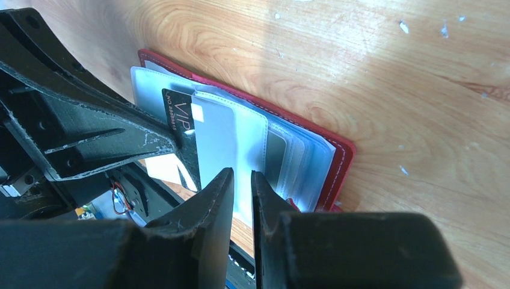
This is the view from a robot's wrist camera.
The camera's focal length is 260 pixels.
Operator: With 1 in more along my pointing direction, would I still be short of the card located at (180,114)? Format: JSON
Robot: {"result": true}
